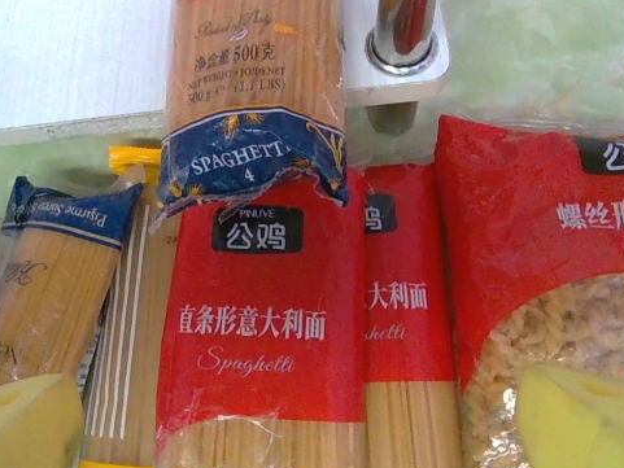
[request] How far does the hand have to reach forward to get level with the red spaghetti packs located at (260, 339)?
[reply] 91 mm
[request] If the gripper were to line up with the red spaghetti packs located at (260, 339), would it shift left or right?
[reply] left
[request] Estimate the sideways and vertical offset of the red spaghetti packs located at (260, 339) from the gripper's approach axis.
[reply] left: 13 mm, down: 65 mm
